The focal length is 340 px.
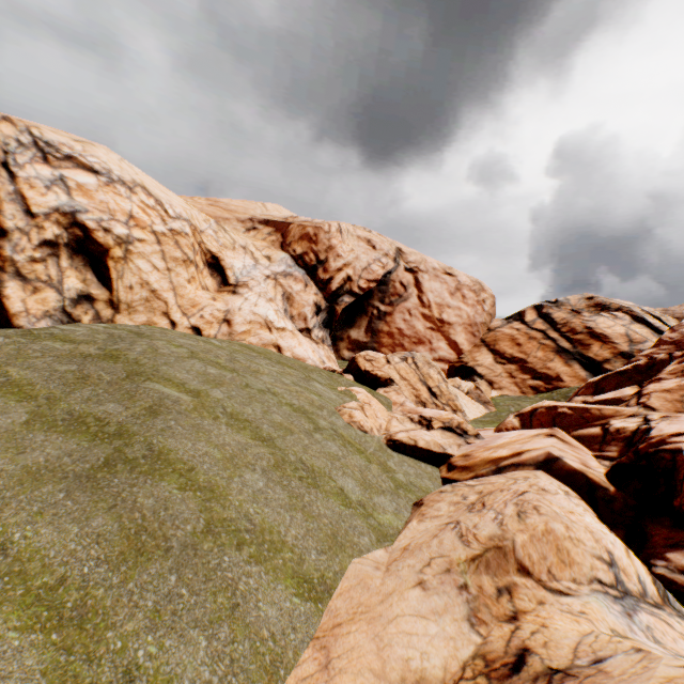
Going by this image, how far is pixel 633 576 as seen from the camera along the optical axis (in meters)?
6.98

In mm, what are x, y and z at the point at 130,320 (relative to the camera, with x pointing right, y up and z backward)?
(-12112, 1257, -19625)

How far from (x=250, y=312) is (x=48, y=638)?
22.5 m

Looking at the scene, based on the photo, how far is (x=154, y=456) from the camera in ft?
28.5

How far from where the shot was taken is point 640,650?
395 cm

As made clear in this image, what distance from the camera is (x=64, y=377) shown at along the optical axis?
1159 cm

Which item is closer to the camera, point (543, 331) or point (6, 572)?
point (6, 572)

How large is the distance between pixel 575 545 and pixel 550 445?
6.74 m

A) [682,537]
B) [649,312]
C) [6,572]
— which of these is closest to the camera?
[6,572]

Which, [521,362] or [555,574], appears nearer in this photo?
[555,574]

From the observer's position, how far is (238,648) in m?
5.61

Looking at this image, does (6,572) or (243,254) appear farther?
(243,254)

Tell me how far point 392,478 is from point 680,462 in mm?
8142

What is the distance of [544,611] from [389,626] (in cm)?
274

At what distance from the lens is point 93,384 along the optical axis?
1156 centimetres

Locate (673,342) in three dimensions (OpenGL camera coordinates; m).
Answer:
(28.17, -0.05, -29.03)

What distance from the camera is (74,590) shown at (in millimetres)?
5672

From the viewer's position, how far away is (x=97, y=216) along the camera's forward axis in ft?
60.2

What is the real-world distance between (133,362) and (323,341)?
2053 cm

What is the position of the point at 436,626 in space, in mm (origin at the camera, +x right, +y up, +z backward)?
(1671, -5033, -6043)

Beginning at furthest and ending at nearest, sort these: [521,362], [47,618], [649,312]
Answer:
[649,312] → [521,362] → [47,618]

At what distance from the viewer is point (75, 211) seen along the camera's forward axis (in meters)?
17.6

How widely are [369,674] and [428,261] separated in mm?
39870
